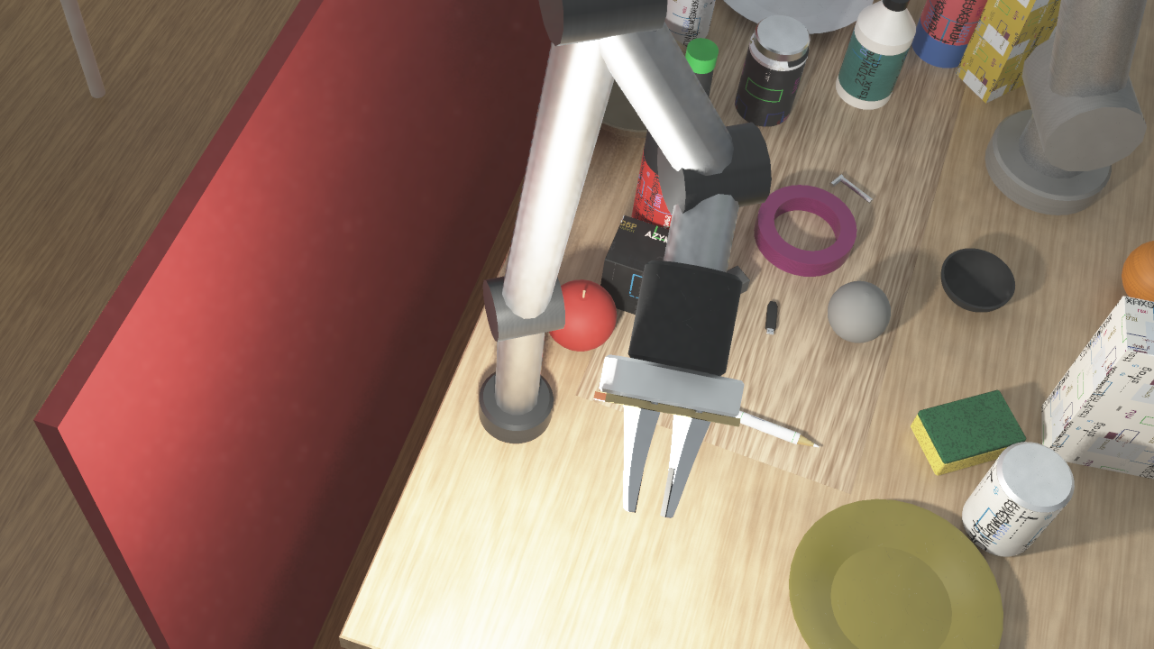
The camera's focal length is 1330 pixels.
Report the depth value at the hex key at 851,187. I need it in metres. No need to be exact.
1.6 m.
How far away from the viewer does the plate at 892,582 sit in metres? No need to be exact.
1.3 m.
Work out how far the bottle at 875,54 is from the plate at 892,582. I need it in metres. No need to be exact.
0.6 m.
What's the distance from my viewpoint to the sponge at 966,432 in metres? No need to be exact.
1.4 m.
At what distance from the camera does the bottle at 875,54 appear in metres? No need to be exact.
1.6 m.
